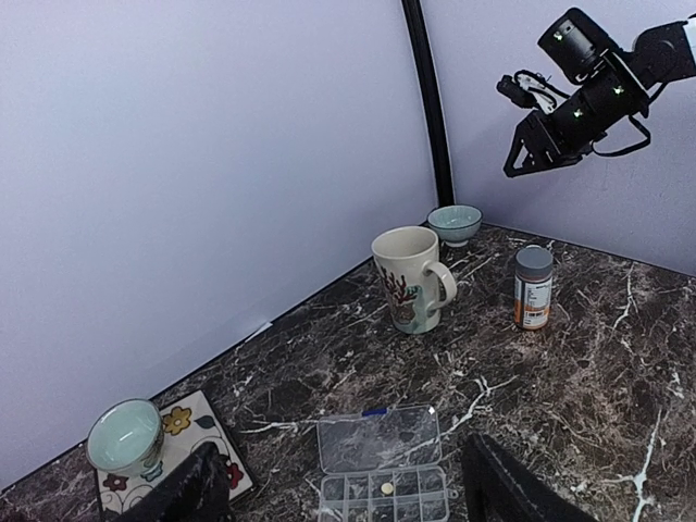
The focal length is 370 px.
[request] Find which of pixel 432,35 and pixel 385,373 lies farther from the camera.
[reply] Pixel 432,35
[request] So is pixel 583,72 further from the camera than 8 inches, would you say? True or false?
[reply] True
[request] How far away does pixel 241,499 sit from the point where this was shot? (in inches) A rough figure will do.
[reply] 14 inches
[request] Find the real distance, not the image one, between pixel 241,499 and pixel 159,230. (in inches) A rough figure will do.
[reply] 15 inches
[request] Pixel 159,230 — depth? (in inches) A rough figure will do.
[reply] 20 inches
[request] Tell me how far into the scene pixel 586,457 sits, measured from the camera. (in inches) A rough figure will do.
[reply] 12 inches
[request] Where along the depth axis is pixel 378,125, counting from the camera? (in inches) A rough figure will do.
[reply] 29 inches
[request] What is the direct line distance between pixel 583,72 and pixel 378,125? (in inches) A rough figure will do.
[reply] 19 inches
